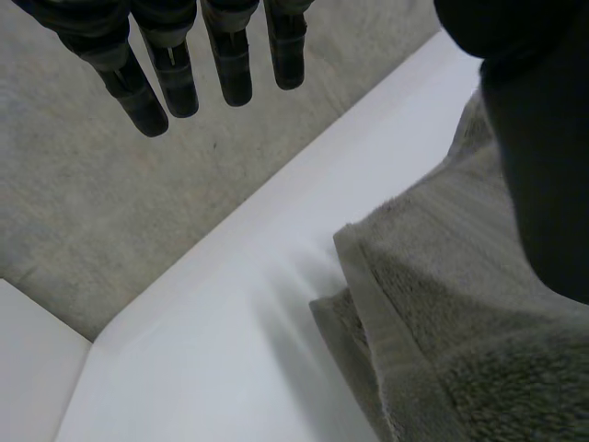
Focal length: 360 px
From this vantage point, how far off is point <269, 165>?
60.5 centimeters
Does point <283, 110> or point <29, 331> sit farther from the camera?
point <283, 110>
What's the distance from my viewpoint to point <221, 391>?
25.3 centimeters
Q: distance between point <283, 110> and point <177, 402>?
45.9 centimeters
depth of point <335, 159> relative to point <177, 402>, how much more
19.8 centimeters
